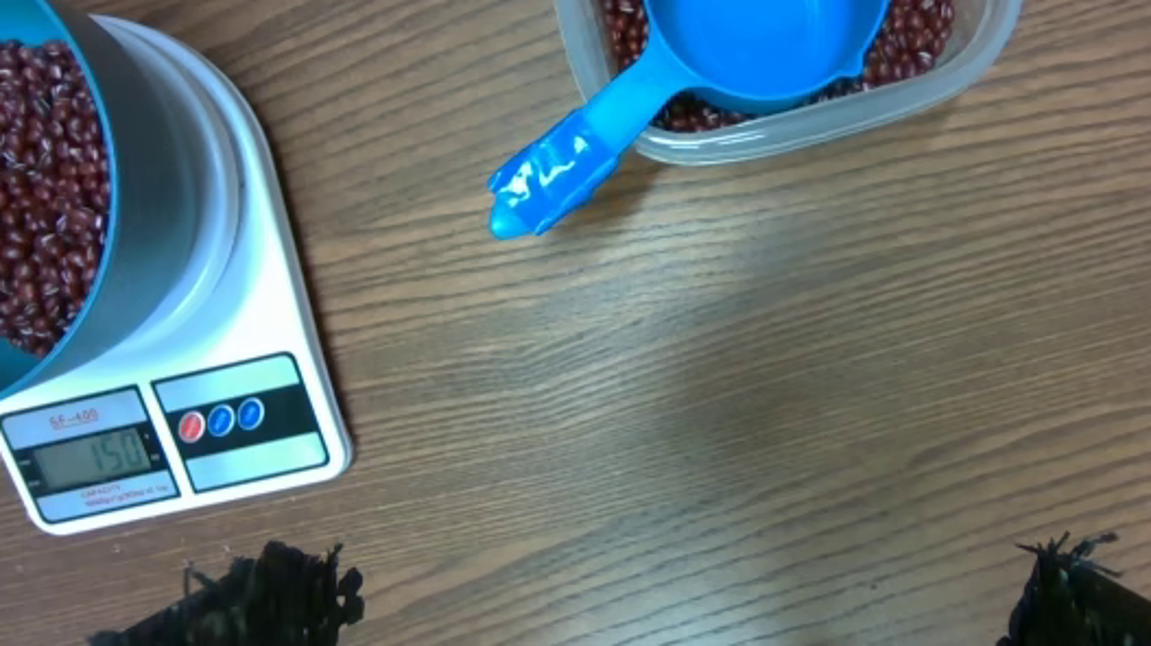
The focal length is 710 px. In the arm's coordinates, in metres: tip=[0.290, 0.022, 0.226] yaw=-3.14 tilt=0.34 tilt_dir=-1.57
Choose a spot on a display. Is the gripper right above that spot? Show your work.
Display: pixel (103, 457)
Going straight down, the gripper lands at: (684, 365)
Gap right in the image ~ -0.265 m
Gap up in the image ~ -0.044 m
Image right, in the arm's axes = (cos(yaw), sin(yaw)) = (cos(-3.14), sin(-3.14)) = (-1.000, -0.002)
Image up, in the arm's axes = (-sin(yaw), cos(yaw)) = (0.002, -1.000)
Move = gap right * image right + gap up * image up = -0.265 * (-1.000, -0.002) + (-0.044) * (0.002, -1.000) = (0.265, 0.045) m
Goal = tip + move = (0.290, 0.022) + (0.265, 0.045) = (0.555, 0.067) m
Length of the move = sqrt(0.265**2 + 0.045**2) = 0.269 m
Lined up (within 0.02 m)? 0.269 >= 0.02, so no
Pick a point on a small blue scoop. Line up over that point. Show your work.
Small blue scoop: pixel (767, 9)
Going straight down, the gripper lands at: (684, 365)
Gap right in the image ~ 0.030 m
Gap up in the image ~ 0.142 m
Image right, in the arm's axes = (cos(yaw), sin(yaw)) = (cos(-3.14), sin(-3.14)) = (-1.000, -0.002)
Image up, in the arm's axes = (-sin(yaw), cos(yaw)) = (0.002, -1.000)
Move = gap right * image right + gap up * image up = 0.030 * (-1.000, -0.002) + 0.142 * (0.002, -1.000) = (-0.030, -0.142) m
Goal = tip + move = (0.290, 0.022) + (-0.030, -0.142) = (0.260, -0.120) m
Length of the move = sqrt((-0.030)**2 + (-0.142)**2) = 0.145 m
Lined up already (within 0.02 m)? 0.145 >= 0.02, so no
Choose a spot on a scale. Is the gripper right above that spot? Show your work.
Scale: pixel (191, 422)
Going straight down, the gripper lands at: (684, 365)
Gap right in the image ~ -0.223 m
Gap up in the image ~ -0.027 m
Image right, in the arm's axes = (cos(yaw), sin(yaw)) = (cos(-3.14), sin(-3.14)) = (-1.000, -0.002)
Image up, in the arm's axes = (-sin(yaw), cos(yaw)) = (0.002, -1.000)
Move = gap right * image right + gap up * image up = -0.223 * (-1.000, -0.002) + (-0.027) * (0.002, -1.000) = (0.223, 0.027) m
Goal = tip + move = (0.290, 0.022) + (0.223, 0.027) = (0.513, 0.049) m
Length of the move = sqrt(0.223**2 + 0.027**2) = 0.225 m
Lined up (within 0.02 m)? 0.225 >= 0.02, so no
